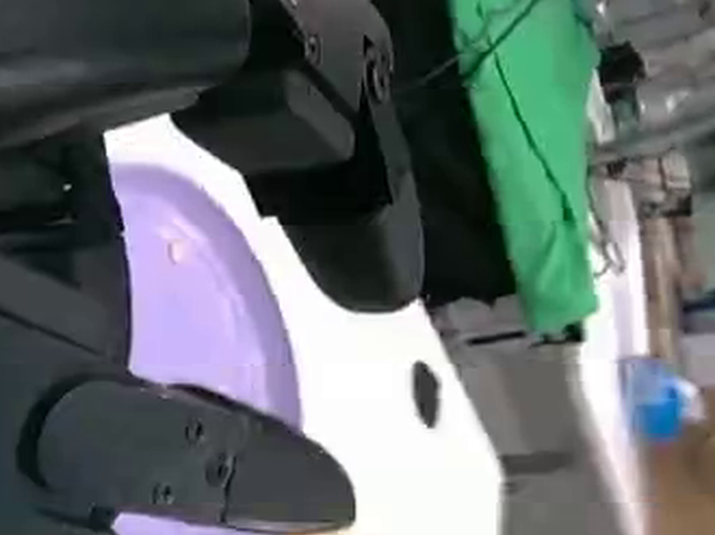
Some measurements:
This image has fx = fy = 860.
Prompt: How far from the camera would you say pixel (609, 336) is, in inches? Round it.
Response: 50

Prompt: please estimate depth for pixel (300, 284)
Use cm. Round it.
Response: 56

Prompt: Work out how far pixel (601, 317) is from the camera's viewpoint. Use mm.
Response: 1254

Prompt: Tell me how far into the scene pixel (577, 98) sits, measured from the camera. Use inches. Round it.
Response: 48

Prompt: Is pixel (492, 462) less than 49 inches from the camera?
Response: Yes.

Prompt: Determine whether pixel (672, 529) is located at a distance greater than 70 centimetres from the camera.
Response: Yes.

